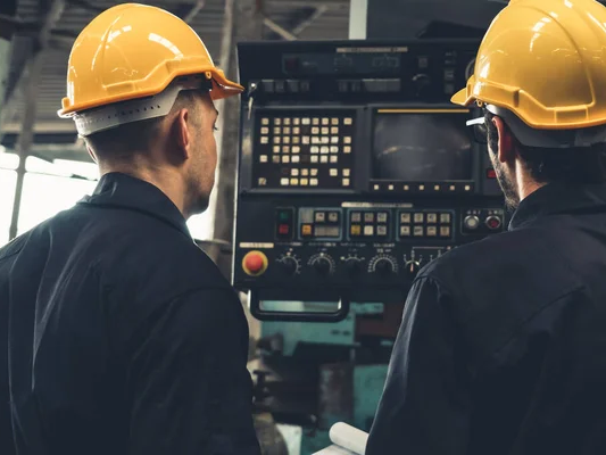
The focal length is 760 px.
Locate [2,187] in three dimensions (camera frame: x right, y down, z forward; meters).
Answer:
(-2.72, -0.37, 6.93)

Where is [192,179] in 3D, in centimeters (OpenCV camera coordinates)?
(-16, -7, 111)

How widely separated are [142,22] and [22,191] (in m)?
4.41

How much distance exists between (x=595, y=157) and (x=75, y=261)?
2.14 feet

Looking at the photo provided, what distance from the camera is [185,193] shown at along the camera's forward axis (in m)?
1.10

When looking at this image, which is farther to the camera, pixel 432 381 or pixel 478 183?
pixel 478 183

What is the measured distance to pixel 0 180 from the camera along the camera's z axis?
6.85 meters

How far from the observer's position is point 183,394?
859 mm

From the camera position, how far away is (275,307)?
191 cm

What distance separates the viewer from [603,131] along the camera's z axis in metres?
0.96

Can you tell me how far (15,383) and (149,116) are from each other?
1.32ft

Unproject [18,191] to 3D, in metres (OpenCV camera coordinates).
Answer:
(-1.94, -0.24, 5.22)

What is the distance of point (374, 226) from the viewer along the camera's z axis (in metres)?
1.52

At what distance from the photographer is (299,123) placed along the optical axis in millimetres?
1574

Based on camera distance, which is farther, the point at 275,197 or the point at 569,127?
the point at 275,197

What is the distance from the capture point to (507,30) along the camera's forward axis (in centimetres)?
103

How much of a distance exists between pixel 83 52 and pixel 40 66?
478cm

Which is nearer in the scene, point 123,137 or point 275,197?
point 123,137

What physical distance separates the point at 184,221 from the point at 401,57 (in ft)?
2.34

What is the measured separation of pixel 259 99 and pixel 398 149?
1.01 ft

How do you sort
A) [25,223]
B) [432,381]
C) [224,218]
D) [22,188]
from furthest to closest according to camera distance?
[25,223]
[22,188]
[224,218]
[432,381]

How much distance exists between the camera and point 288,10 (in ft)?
17.9

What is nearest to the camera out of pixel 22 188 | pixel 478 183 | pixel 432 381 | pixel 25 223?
pixel 432 381
